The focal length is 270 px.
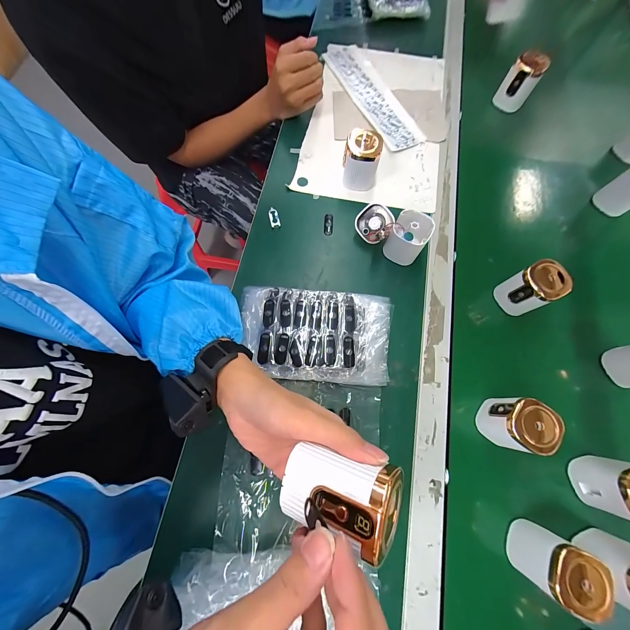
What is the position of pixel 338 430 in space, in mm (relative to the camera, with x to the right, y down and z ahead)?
(17, 83, 197)

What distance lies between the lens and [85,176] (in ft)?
0.76

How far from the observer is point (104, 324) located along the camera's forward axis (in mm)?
254

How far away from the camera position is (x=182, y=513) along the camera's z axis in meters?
0.34

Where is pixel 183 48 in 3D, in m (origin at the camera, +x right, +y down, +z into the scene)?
(-0.261, -0.528, 0.540)

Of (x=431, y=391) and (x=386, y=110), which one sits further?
(x=386, y=110)

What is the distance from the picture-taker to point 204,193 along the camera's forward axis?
2.235ft

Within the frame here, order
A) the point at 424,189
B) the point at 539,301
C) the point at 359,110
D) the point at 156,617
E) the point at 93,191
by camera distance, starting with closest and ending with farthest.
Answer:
the point at 156,617
the point at 93,191
the point at 539,301
the point at 424,189
the point at 359,110

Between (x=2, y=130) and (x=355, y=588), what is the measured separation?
32.8 centimetres

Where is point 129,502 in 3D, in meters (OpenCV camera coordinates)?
(-0.238, 0.240, 0.348)

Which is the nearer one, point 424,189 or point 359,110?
point 424,189

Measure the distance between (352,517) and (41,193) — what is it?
0.981ft

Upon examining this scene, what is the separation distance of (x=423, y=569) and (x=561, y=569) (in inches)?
5.34

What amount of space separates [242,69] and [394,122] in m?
0.36

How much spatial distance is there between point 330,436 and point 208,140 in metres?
0.67

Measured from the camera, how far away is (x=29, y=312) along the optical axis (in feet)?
0.67

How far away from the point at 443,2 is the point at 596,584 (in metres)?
1.01

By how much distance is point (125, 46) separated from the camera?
1.441 feet

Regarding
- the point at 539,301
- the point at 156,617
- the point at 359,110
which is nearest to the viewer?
the point at 156,617

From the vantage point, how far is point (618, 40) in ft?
2.43

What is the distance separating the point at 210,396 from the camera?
0.26m

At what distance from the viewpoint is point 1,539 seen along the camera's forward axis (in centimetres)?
21.3
